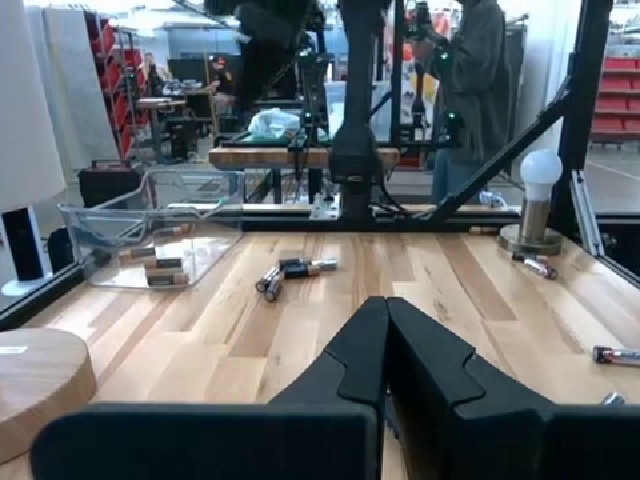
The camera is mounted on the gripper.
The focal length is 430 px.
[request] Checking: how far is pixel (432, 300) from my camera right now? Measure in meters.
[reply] approx. 0.518 m
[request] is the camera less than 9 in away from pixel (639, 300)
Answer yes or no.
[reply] no
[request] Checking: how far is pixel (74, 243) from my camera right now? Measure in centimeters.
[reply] approx. 58.6 cm
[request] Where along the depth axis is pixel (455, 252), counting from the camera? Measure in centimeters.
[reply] approx. 66.6 cm
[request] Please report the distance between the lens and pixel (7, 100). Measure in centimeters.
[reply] approx. 27.5 cm
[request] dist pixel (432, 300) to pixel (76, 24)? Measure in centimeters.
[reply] approx. 458.2 cm
